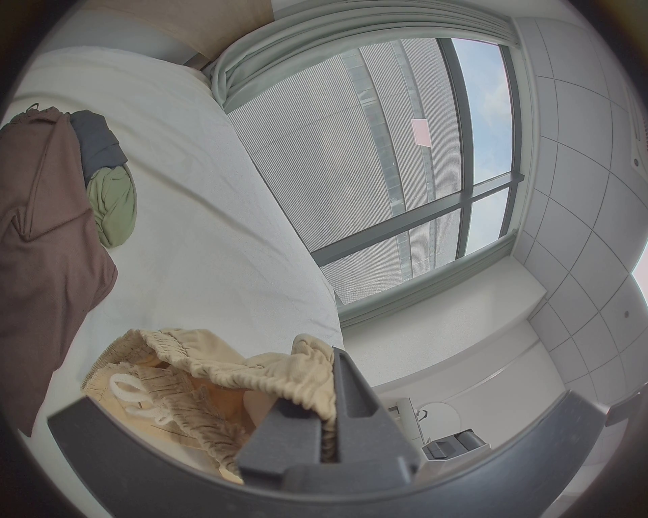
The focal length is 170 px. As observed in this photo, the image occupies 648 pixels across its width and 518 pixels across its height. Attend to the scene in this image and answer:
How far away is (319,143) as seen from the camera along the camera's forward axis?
102.8cm

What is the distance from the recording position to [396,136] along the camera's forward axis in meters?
1.036

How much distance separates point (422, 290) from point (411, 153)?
57.38 inches

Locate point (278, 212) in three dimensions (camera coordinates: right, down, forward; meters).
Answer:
(-0.281, -0.293, 1.063)

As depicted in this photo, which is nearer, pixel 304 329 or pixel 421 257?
pixel 304 329

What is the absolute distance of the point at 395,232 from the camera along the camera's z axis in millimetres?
1427

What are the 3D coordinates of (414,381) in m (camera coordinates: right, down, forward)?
(1.172, 1.574, 1.810)

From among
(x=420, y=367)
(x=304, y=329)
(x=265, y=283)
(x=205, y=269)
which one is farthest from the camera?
(x=420, y=367)

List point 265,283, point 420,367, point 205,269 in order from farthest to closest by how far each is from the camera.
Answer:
point 420,367 > point 265,283 > point 205,269

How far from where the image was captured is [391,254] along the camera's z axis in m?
1.620

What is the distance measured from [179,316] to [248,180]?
72.4cm

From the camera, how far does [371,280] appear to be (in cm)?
179.8

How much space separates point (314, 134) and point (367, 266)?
1.211 m

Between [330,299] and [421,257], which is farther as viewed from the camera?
[421,257]

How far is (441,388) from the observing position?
5.521 feet

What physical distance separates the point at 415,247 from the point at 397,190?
621 millimetres

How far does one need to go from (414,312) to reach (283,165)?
6.773 ft

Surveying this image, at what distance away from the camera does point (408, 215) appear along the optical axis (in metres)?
1.439

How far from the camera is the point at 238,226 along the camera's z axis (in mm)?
555

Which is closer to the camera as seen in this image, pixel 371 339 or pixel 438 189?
pixel 438 189

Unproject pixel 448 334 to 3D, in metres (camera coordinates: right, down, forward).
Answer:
(1.394, 0.851, 1.616)

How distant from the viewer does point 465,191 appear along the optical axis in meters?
1.354

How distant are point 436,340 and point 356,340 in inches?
36.81
